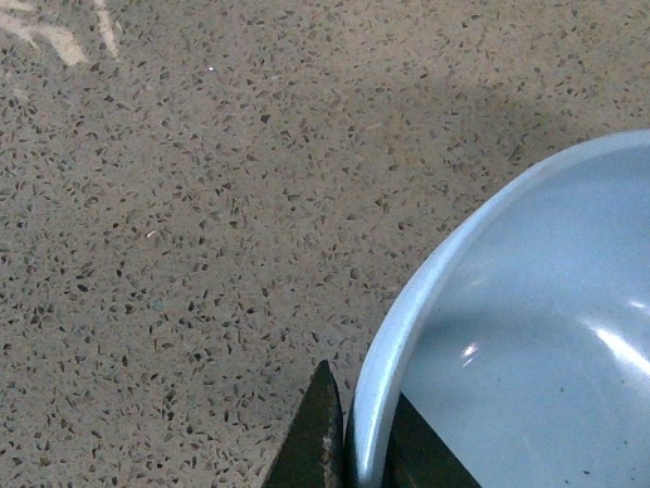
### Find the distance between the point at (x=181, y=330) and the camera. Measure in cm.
14.3

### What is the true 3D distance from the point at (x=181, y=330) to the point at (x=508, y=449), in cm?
9.3

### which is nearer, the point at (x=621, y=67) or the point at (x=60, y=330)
point at (x=60, y=330)

